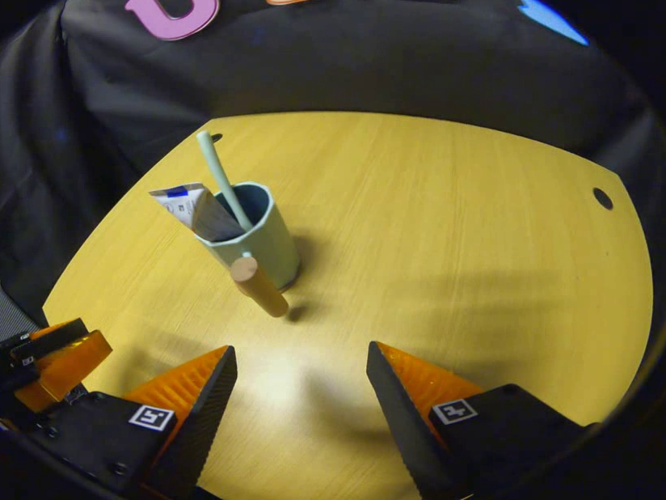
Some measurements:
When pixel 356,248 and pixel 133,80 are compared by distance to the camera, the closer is pixel 356,248.
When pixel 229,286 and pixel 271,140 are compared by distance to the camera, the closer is pixel 229,286.
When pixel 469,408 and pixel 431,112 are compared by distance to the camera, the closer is pixel 469,408.
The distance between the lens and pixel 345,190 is 36.2 centimeters.
